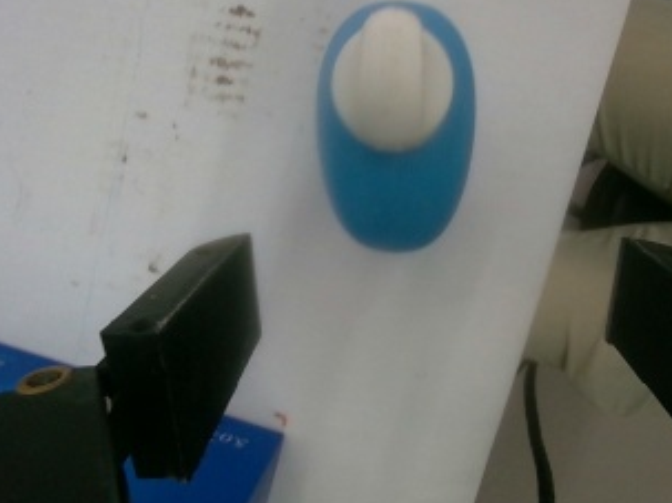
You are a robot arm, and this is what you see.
pixel (269, 224) camera range	0.329m.
depth of pixel (14, 415)	0.065m.
camera range to pixel (49, 393)	0.069m.
depth reading for pixel (87, 253)	0.349m.
